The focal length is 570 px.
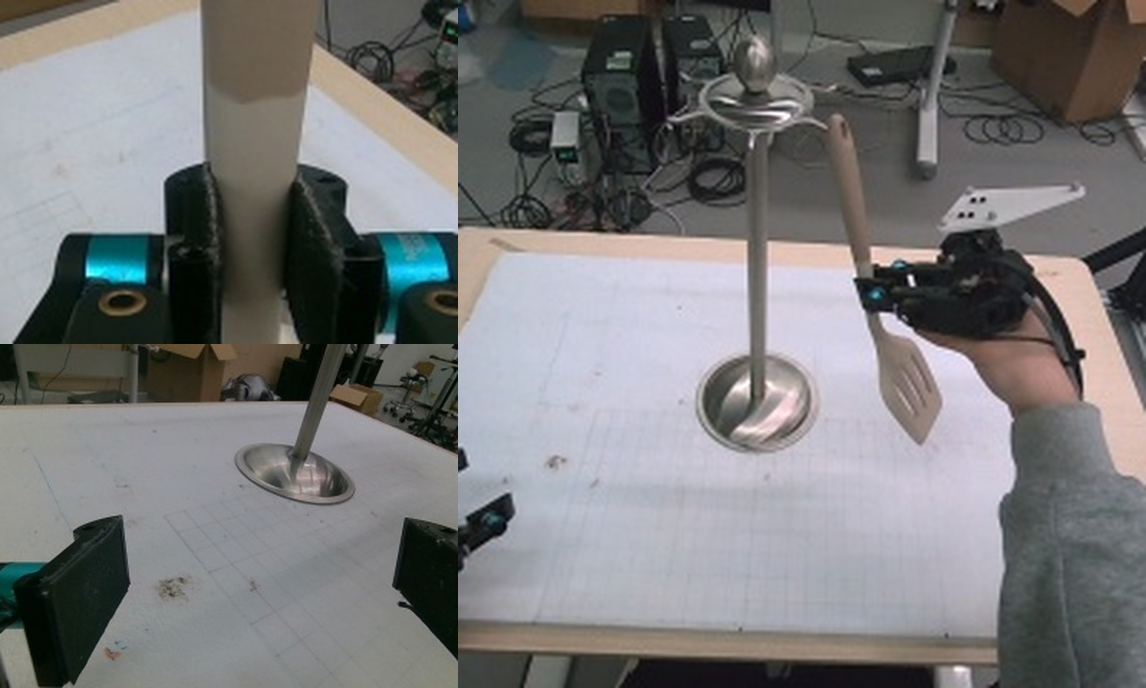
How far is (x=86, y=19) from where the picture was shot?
2.285ft

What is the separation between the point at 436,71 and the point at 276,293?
1.768m

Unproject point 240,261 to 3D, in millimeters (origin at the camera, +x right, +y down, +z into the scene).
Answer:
(2, 16, 103)

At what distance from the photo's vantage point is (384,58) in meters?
1.819

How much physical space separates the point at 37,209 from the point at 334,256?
0.414 m

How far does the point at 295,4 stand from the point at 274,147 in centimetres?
2.3

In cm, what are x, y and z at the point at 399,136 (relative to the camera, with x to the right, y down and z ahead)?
(15.7, -3.2, 53.9)

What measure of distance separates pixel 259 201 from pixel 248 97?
19mm

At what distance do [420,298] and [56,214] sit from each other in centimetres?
41.4

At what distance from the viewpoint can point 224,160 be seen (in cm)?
9.3

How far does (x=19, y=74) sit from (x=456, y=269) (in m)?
0.584

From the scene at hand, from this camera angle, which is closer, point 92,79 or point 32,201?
point 32,201

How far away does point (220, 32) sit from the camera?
0.081m

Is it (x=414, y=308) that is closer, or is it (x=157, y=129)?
(x=414, y=308)

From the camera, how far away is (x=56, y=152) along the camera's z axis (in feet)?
1.650

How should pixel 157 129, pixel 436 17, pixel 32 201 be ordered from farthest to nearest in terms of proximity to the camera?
pixel 436 17 → pixel 157 129 → pixel 32 201

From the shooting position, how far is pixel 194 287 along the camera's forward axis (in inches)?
3.05

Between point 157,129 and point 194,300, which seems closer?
point 194,300

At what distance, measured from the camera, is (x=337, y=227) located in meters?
0.084

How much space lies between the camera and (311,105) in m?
0.556

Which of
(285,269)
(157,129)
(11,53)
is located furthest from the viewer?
(11,53)

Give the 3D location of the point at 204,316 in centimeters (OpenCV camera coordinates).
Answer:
(-0.4, 2.0, 7.8)

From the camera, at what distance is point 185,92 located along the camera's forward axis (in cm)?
57.2
